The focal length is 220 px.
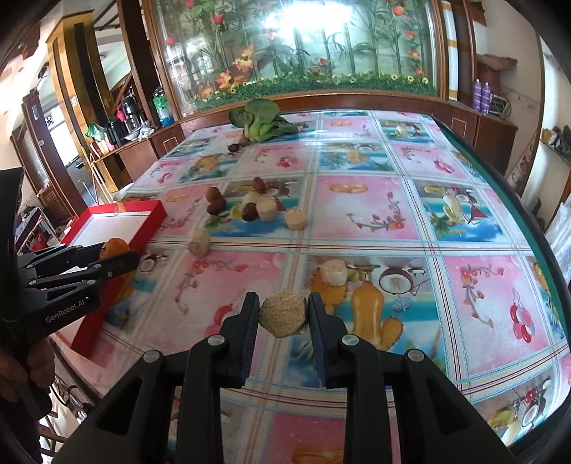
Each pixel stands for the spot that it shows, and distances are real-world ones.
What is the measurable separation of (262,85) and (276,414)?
4.713 ft

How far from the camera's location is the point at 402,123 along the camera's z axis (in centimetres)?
42.9

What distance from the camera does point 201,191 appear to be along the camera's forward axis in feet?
1.122

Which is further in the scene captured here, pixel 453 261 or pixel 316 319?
pixel 453 261

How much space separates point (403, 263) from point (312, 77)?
4.180 feet

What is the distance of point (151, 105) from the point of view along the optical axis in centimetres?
113.4

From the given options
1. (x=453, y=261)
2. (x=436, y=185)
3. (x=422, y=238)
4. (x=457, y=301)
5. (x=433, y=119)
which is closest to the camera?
(x=457, y=301)

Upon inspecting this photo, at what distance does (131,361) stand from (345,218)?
10.60 inches

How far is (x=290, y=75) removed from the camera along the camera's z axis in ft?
3.367

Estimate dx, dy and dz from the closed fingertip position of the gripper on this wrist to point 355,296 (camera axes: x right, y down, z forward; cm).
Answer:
(5.9, 0.8, 4.1)

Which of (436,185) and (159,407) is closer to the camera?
(159,407)

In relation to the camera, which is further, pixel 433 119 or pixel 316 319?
pixel 433 119

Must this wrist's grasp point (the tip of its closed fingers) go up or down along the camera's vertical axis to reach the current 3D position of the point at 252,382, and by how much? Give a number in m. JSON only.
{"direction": "down", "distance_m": 0.063}

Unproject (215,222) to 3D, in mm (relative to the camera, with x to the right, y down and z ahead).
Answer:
(-87, -24, 274)

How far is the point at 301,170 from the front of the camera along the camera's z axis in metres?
0.328

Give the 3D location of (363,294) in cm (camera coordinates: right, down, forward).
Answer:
(6.6, 4.4, 17.0)

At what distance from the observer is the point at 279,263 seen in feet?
0.687

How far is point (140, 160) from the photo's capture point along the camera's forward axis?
4.249 ft

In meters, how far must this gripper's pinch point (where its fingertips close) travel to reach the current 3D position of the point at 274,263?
0.082

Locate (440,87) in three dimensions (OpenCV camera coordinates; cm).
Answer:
(94.2, -91.8, 81.1)

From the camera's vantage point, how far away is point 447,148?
1.110 ft

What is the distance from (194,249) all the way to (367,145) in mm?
354

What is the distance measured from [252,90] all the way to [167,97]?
0.585 m

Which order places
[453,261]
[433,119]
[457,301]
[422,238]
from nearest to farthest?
[457,301] → [453,261] → [422,238] → [433,119]

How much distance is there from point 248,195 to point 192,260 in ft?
0.403

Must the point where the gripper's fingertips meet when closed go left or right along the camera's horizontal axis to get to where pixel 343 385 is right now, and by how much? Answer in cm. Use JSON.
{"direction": "right", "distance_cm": 2.1}

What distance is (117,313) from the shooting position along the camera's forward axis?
0.626 ft
